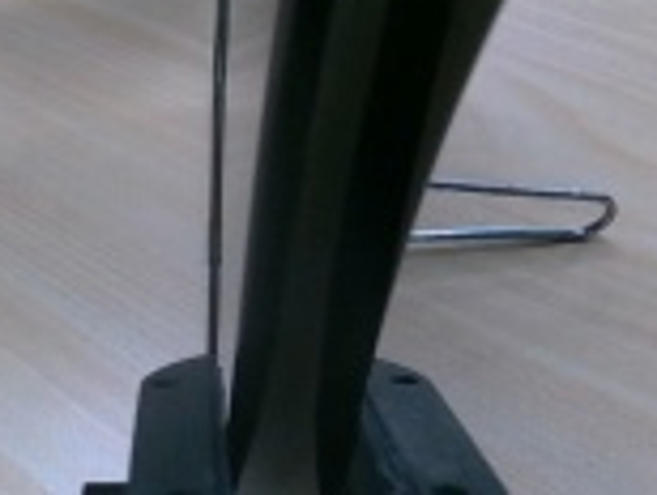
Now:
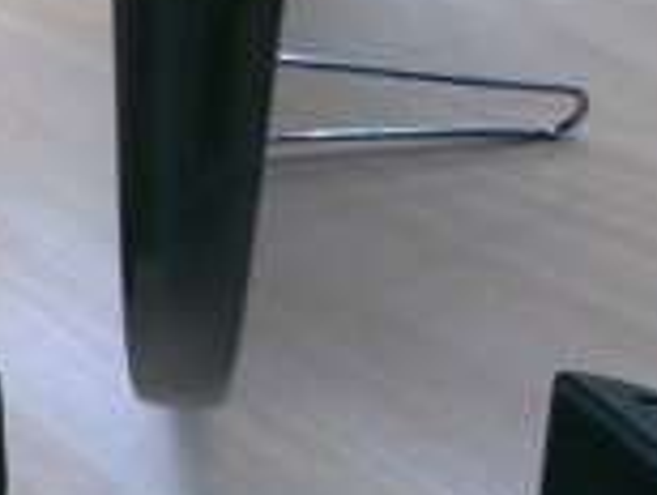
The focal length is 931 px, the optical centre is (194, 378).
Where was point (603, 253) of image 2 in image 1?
[634, 354]
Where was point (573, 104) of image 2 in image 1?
[601, 209]
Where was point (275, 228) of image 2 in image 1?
hidden
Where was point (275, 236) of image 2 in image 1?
hidden
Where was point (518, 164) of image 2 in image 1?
[549, 265]
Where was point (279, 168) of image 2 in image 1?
hidden
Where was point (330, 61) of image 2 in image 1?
hidden
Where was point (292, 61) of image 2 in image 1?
hidden
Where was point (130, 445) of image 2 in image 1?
out of view
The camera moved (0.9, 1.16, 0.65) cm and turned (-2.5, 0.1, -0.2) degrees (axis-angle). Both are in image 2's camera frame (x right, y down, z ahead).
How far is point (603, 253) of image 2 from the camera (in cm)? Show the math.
In image 1: (634, 354)
Lens distortion: small
Corrected for the turn = (634, 354) rotated by (2.5, -0.1, 0.2) degrees = (633, 315)
Shift in y = 315 − 253 = 62 px
Pixels from centre = 315 − 378 = -63 px
Depth = (focal length × move down − pixels from centre × move ahead) ÷ shift = (931 × 1.16 − (-63) × 0.65) ÷ 62 = (1079.96 − (-40.95)) ÷ 62 = 1120.91 ÷ 62 = 18.1 cm
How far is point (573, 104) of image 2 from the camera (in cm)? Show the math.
In image 1: (601, 209)
Lens distortion: small
Corrected for the turn = (601, 209) rotated by (2.5, -0.1, 0.2) degrees = (603, 168)
Shift in y = 168 − 104 = 64 px
Pixels from centre = 168 − 378 = -210 px
Depth = (focal length × move down − pixels from centre × move ahead) ÷ shift = (931 × 1.16 − (-210) × 0.65) ÷ 64 = (1079.96 − (-136.5)) ÷ 64 = 1216.46 ÷ 64 = 19.0 cm
